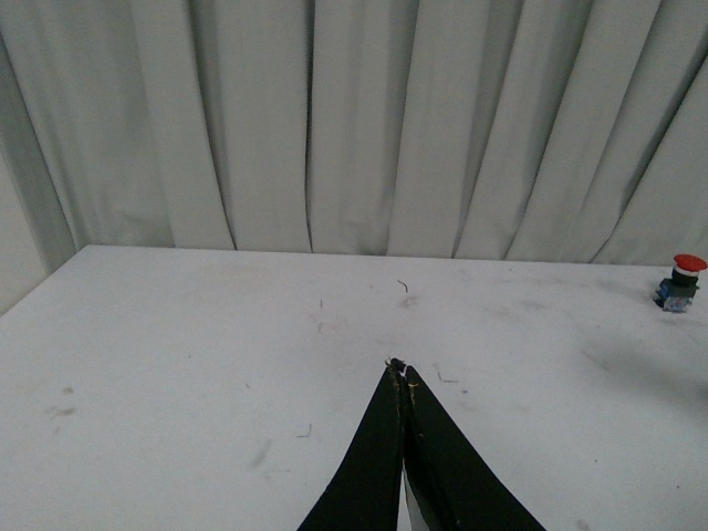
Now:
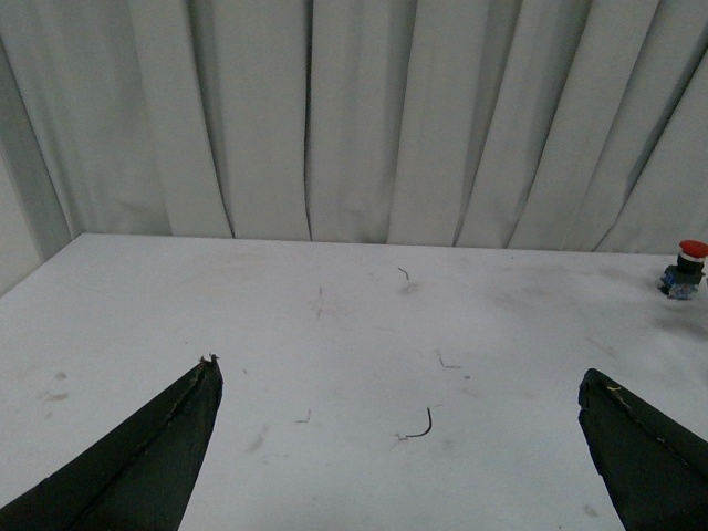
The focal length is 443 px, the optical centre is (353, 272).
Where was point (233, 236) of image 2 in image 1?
[235, 247]
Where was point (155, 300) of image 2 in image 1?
[159, 313]
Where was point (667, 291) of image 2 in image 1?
[662, 304]
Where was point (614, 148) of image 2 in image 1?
[610, 164]
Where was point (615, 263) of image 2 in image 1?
[611, 275]
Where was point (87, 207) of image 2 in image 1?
[92, 220]
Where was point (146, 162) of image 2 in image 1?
[150, 176]
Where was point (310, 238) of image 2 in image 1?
[311, 250]
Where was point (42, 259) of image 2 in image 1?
[48, 271]
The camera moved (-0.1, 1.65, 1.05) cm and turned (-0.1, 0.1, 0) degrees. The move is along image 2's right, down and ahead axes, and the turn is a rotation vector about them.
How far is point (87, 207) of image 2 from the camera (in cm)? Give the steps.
Match in image 1: (92, 220)
Lens distortion: small
With the camera's turn undone = (92, 220) rotated by (0.1, -0.1, 0) degrees = (91, 219)
Parallax in y = 219 - 207 = 12 px
Pixels from centre = 219 - 272 = -53 px
Depth = (focal length * move down - pixels from centre * move ahead) / parallax = (443 * 1.65 - (-53) * 1.05) / 12 = (730.95 - (-55.65)) / 12 = 786.6 / 12 = 65.5 cm
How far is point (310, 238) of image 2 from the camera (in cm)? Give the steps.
Match in image 1: (311, 250)
Lens distortion: small
With the camera's turn undone = (311, 250) rotated by (0.1, -0.1, 0) degrees = (310, 249)
Parallax in y = 249 - 238 = 11 px
Pixels from centre = 249 - 272 = -23 px
Depth = (focal length * move down - pixels from centre * move ahead) / parallax = (443 * 1.65 - (-23) * 1.05) / 11 = (730.95 - (-24.15)) / 11 = 755.1 / 11 = 68.6 cm
